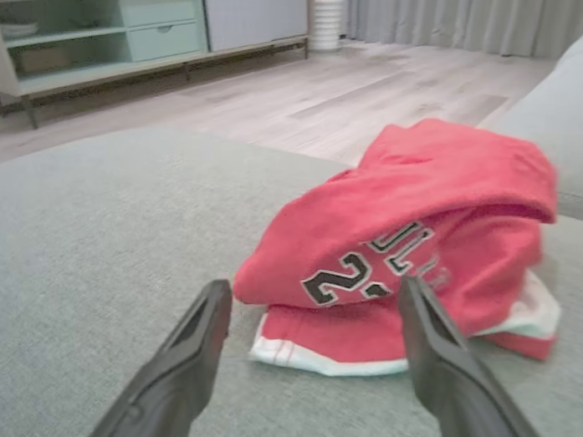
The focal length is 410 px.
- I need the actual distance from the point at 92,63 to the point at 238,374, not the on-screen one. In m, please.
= 2.26
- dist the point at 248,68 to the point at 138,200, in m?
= 2.63
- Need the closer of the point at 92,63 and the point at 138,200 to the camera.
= point at 138,200
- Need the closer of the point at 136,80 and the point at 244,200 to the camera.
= point at 244,200
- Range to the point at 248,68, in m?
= 2.79
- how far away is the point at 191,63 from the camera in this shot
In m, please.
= 2.72
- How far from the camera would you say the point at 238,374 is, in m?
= 0.18
